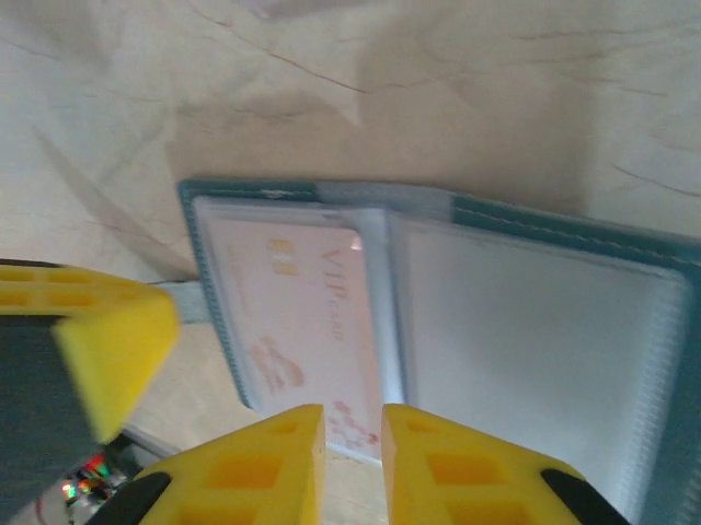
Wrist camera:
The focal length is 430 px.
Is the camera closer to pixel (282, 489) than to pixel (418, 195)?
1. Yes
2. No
1. Yes

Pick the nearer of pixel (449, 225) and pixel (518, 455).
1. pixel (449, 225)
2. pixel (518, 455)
2. pixel (518, 455)

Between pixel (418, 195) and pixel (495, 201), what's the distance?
1.8cm

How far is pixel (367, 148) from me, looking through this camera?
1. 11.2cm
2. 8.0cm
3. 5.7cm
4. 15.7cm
1. 11.2cm

